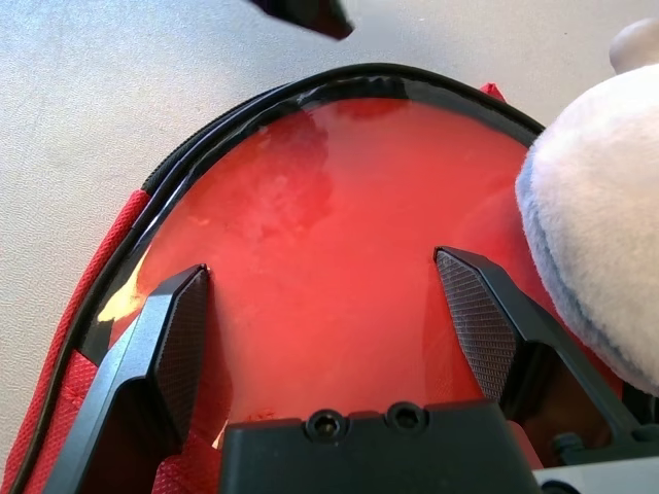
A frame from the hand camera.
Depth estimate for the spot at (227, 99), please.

0.164 metres.

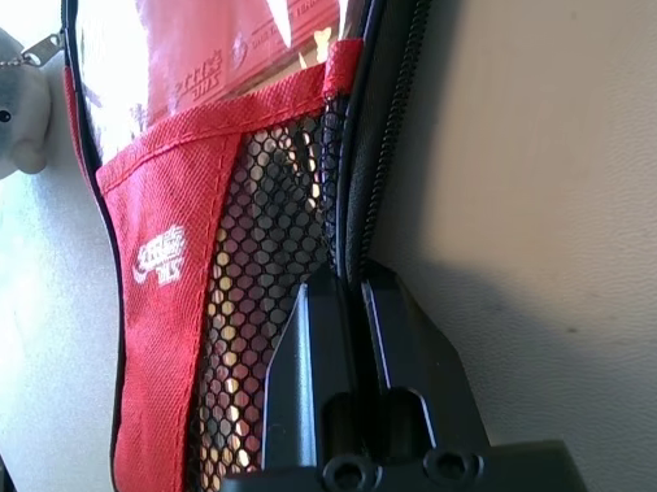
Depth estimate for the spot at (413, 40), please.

0.114 metres.

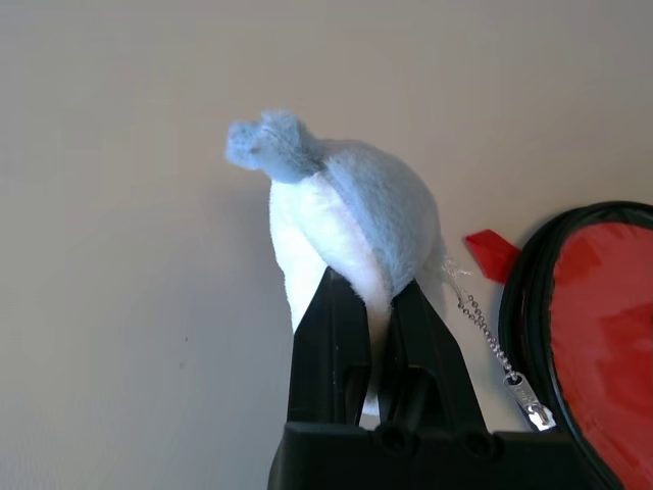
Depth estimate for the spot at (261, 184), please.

0.212 metres.

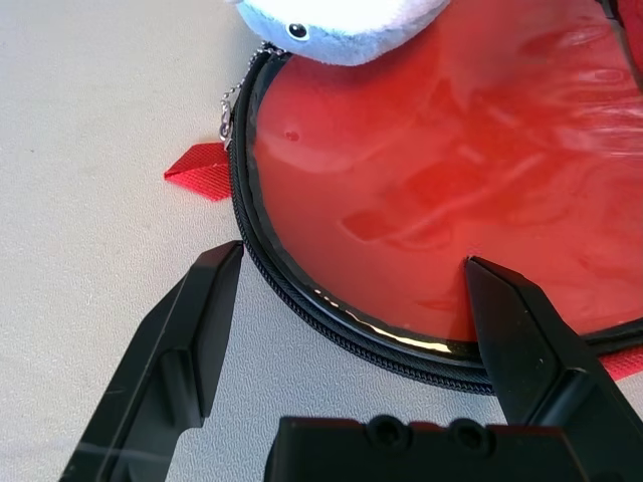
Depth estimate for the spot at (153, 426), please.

0.072 metres.

